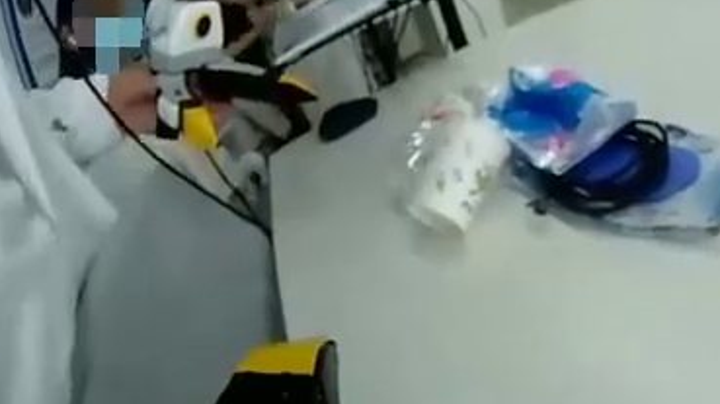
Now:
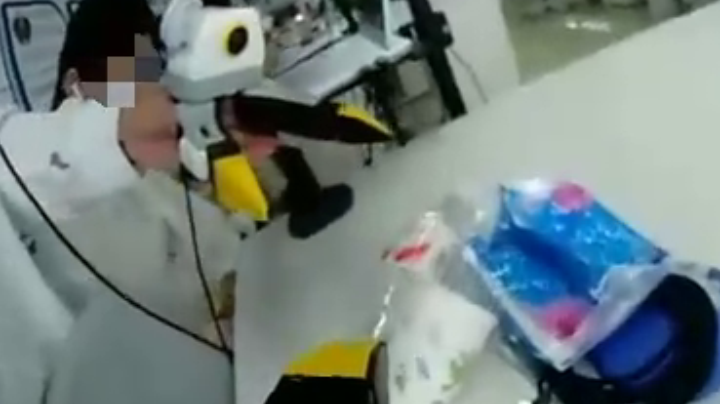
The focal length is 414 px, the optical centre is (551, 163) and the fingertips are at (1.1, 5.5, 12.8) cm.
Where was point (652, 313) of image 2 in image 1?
[622, 142]
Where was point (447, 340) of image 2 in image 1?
[476, 155]
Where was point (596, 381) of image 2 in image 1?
[582, 185]
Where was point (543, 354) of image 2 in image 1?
[543, 164]
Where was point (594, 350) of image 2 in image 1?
[580, 163]
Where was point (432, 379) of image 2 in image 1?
[463, 183]
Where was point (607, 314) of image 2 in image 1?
[589, 136]
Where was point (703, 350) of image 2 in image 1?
[659, 163]
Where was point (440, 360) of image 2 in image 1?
[469, 169]
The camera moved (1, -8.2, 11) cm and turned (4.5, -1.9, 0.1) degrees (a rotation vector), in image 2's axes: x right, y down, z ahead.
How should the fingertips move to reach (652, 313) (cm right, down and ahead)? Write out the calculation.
Same point in image 1: (622, 142)
Lens distortion: too large to triangulate
Estimated depth ≈ 24.4 cm
Right of the camera ≈ 6.4 cm
Down from the camera ≈ 9.5 cm
From the fingertips = (right, down, depth) - fingertips = (6.4, 9.5, 24.4) - (1.1, 5.5, 12.8) = (5.3, 4.0, 11.6) cm
Between the fingers? no
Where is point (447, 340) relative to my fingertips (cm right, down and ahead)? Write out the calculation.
Same point in image 1: (476, 155)
Lens distortion: too large to triangulate
Estimated depth ≈ 21.2 cm
Right of the camera ≈ -5.8 cm
Down from the camera ≈ 10.0 cm
From the fingertips = (right, down, depth) - fingertips = (-5.8, 10.0, 21.2) - (1.1, 5.5, 12.8) = (-6.9, 4.5, 8.4) cm
Between the fingers? no
